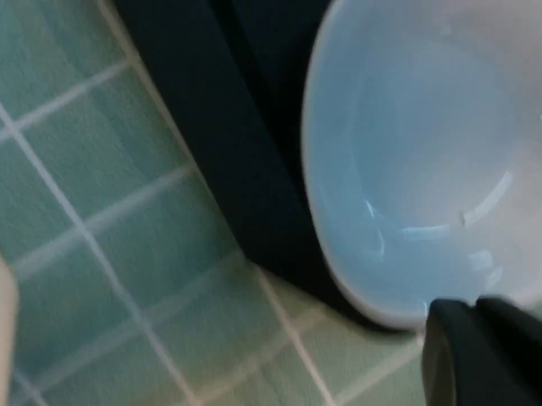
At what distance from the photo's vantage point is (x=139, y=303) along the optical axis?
19.4cm

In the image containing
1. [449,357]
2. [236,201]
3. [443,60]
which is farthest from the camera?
[443,60]

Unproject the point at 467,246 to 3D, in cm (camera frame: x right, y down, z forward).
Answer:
(8.2, 1.8, 21.3)

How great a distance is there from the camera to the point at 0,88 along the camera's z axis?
16.8cm

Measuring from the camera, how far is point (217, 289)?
0.20 metres

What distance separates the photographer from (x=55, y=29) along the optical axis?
16.8 cm

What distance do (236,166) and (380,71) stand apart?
0.07 meters

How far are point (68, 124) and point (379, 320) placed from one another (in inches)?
5.12

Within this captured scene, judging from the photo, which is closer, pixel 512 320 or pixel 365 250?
pixel 512 320

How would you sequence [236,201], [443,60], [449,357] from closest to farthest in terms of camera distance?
[449,357], [236,201], [443,60]

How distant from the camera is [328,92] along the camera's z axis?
0.607 ft

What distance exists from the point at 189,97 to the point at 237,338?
0.10m

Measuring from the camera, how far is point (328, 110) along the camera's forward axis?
189 millimetres

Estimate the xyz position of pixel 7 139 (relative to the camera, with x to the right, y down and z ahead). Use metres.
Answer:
(-0.088, -0.021, 0.172)

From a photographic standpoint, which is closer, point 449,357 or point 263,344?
point 449,357

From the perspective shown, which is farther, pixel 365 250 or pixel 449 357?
pixel 365 250

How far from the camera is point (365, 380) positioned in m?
0.23

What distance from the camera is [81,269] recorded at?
187 millimetres

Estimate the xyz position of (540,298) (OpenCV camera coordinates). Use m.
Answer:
(0.107, 0.038, 0.203)

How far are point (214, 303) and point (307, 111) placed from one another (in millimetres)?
84

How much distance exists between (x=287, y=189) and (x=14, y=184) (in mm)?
93

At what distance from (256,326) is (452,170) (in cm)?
10.4

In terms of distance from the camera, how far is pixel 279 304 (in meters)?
0.21
